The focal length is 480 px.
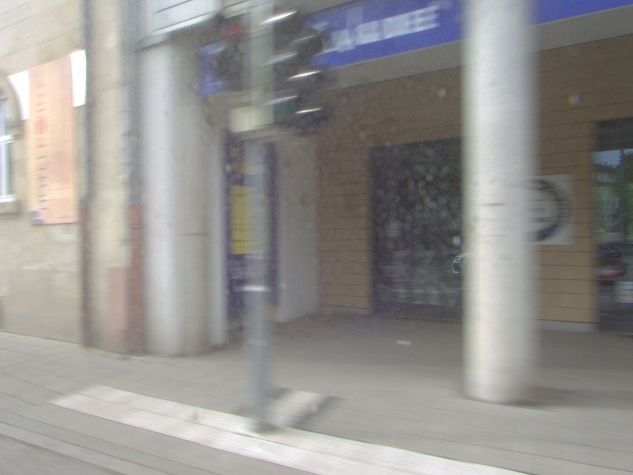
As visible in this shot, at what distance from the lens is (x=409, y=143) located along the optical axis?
8.54 metres

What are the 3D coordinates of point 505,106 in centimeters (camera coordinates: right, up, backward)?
(161, 108, -433)

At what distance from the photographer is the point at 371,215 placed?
9016 mm

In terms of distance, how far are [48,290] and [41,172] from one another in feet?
5.40

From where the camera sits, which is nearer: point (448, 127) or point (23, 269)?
point (23, 269)

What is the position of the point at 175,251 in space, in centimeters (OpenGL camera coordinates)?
(-178, -17, -589)

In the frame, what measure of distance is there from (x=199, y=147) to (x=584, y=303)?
5.91 m

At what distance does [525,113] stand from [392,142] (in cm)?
437

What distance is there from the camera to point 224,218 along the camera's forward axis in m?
6.79

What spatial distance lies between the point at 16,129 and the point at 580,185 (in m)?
8.39

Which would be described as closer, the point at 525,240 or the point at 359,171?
the point at 525,240

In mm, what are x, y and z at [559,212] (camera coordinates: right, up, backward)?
(3584, 357, -7552)

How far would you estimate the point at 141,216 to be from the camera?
5.90 metres

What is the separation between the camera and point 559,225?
297 inches

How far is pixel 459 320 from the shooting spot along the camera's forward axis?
8495 millimetres

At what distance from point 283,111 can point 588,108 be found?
591 cm

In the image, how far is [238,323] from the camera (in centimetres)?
764

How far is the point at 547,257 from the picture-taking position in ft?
25.1

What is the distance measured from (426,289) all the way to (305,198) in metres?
2.72

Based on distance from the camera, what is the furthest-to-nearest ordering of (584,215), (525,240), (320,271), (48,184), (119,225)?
(320,271)
(584,215)
(48,184)
(119,225)
(525,240)

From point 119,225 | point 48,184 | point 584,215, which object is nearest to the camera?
point 119,225

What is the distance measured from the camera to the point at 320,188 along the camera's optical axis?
30.4 feet

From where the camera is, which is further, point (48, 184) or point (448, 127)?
point (448, 127)
